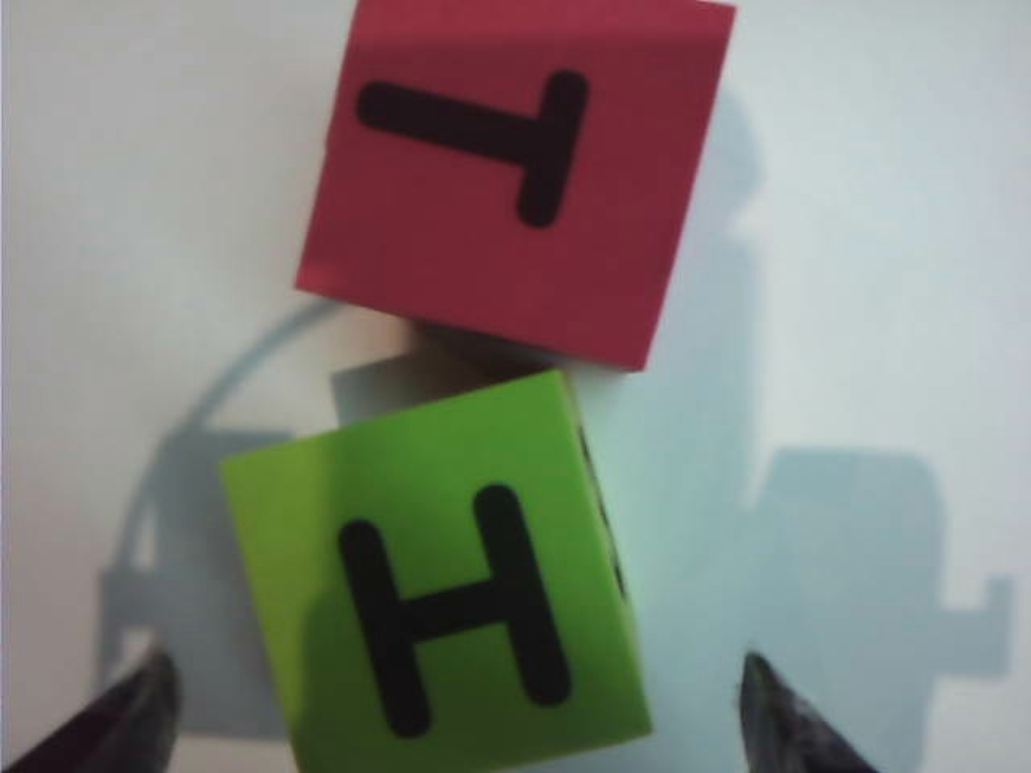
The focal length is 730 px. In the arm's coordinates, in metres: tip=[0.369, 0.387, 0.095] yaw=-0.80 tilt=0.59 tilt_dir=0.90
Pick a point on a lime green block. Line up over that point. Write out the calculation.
Lime green block: pixel (430, 559)
Spot straight below the gripper: (466, 651)
Offset right in the image: about -0.004 m
Offset up in the image: about 0.013 m
Image right, in the arm's axes = (cos(yaw), sin(yaw)) = (cos(-0.80), sin(-0.80)) = (0.697, -0.717)
Image up, in the arm's axes = (-sin(yaw), cos(yaw)) = (0.717, 0.697)
Move = offset right * image right + offset up * image up = -0.004 * (0.697, -0.717) + 0.013 * (0.717, 0.697) = (0.007, 0.012) m
New position = tip + move = (0.369, 0.387) + (0.007, 0.012) = (0.376, 0.399) m
Length of the move = sqrt(0.007^2 + 0.012^2) = 0.014 m
Lined up before moving (within 0.02 m)? 0.014 < 0.02, so yes
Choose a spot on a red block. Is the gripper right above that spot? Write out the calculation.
Red block: pixel (513, 145)
Spot straight below the gripper: (466, 651)
Offset right in the image: about 0.007 m
Offset up in the image: about 0.070 m
Image right, in the arm's axes = (cos(yaw), sin(yaw)) = (cos(-0.80), sin(-0.80)) = (0.697, -0.717)
Image up, in the arm's axes = (-sin(yaw), cos(yaw)) = (0.717, 0.697)
Move = offset right * image right + offset up * image up = 0.007 * (0.697, -0.717) + 0.070 * (0.717, 0.697) = (0.055, 0.044) m
New position = tip + move = (0.369, 0.387) + (0.055, 0.044) = (0.424, 0.431) m
Length of the move = sqrt(0.055^2 + 0.044^2) = 0.070 m
Lined up (within 0.02 m)? 0.070 >= 0.02, so no
